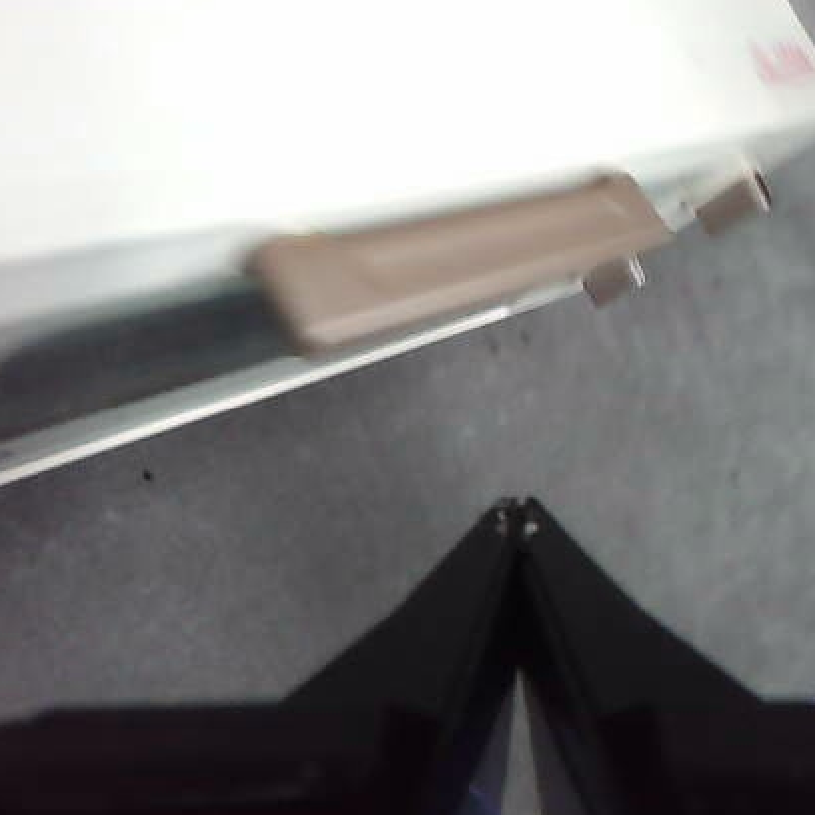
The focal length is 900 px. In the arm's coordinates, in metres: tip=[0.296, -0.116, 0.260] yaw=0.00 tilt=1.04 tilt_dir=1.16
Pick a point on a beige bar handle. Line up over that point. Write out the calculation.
Beige bar handle: pixel (338, 286)
Going straight down, the gripper lands at: (89, 769)
Offset right in the picture ≈ -0.011 m, after correcting for the viewing angle (in raw pixels, the point is right of the landing spot)
Offset up in the picture ≈ 0.072 m
Picture right, in the arm's axes = (cos(yaw), sin(yaw)) = (cos(0.00), sin(0.00)) = (1.000, 0.000)
Picture up, in the arm's axes = (-sin(yaw), cos(yaw)) = (0.000, 1.000)
Move = offset right × picture right + offset up × picture up = -0.011 × (1.000, 0.000) + 0.072 × (0.000, 1.000) = (-0.011, 0.072) m
Goal = tip + move = (0.296, -0.116) + (-0.011, 0.072) = (0.285, -0.044) m
Length of the move = √((-0.011)² + 0.072²) = 0.073 m
Lined up before the move (within 0.02 m)? 0.073 ≥ 0.02, so no
